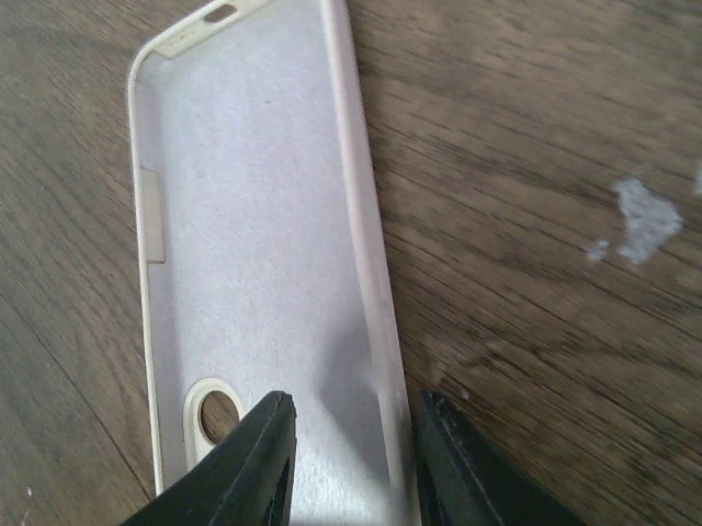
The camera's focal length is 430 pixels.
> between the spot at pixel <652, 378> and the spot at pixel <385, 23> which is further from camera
the spot at pixel <385, 23>
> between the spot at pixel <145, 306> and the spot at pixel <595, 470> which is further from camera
the spot at pixel <145, 306>
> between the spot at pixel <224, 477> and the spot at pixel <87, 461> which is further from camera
the spot at pixel <87, 461>
